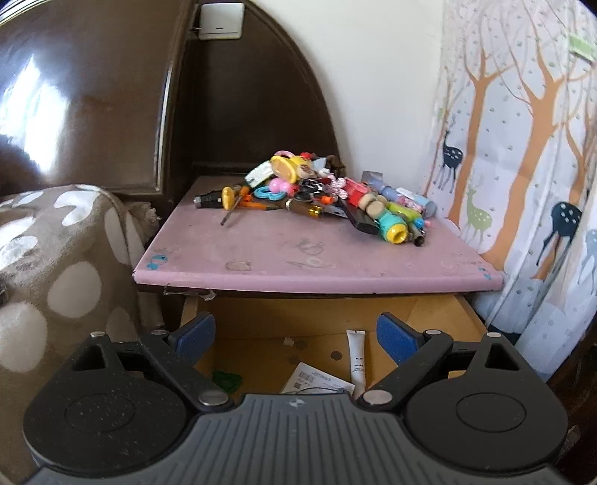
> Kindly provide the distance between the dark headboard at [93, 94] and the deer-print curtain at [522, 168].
69.0cm.
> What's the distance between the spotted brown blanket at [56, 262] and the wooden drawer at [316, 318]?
37.5cm.
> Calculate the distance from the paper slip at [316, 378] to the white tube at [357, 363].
8.3cm.
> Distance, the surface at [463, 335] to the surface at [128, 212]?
51.2cm.
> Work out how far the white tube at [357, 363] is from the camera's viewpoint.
39.8cm.
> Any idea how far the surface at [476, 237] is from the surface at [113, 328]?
53.7cm.
